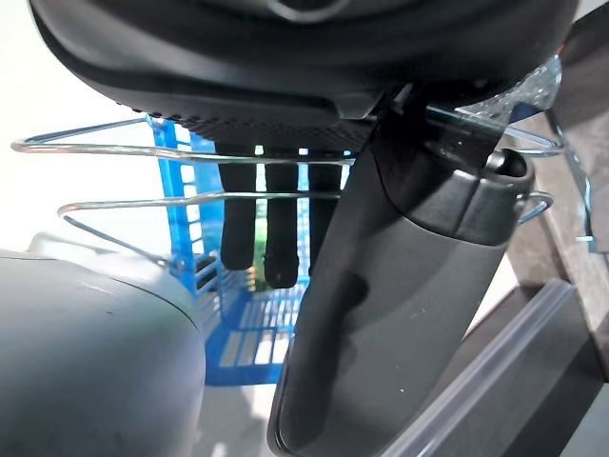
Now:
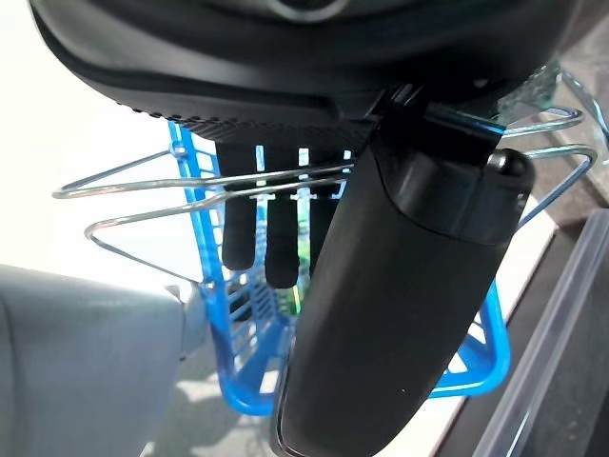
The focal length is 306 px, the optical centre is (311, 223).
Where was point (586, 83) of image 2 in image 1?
[585, 161]
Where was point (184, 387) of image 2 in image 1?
hidden
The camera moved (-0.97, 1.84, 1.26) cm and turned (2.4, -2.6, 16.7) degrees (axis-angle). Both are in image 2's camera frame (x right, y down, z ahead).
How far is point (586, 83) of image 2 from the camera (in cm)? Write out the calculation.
Match in image 1: (585, 161)
Lens distortion: small
With the camera's turn undone = (585, 161) rotated by (-2.4, 2.6, -16.7) degrees = (578, 92)
Disparity in y = 92 - 83 = 9 px, too small to triangulate
Estimated depth ≈ 76.0 cm
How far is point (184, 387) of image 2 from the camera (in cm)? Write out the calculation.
Match in image 1: hidden, so can't triangulate
Estimated depth ≈ 48.5 cm
